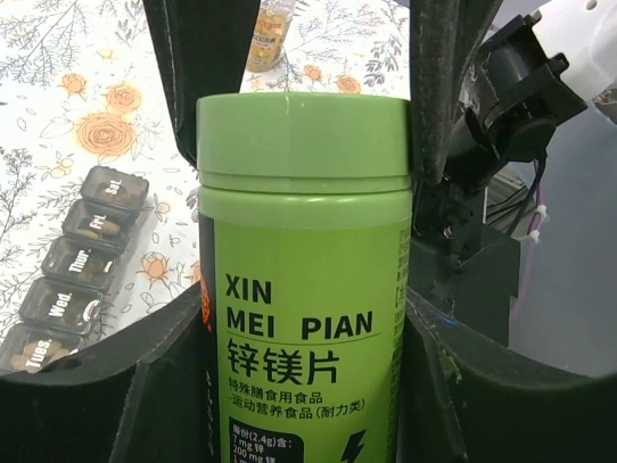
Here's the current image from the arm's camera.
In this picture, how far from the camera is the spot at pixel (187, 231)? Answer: 0.328 m
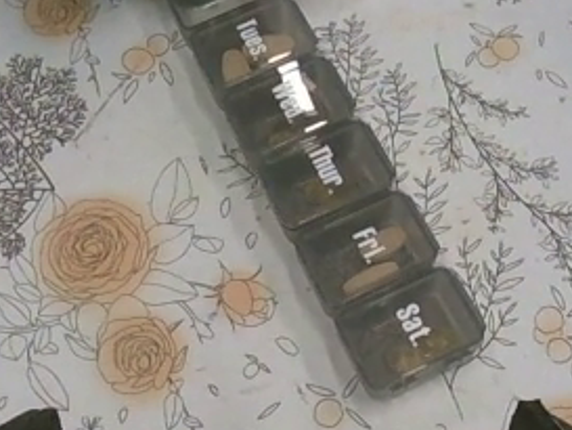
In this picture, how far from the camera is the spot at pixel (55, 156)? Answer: 0.301 m
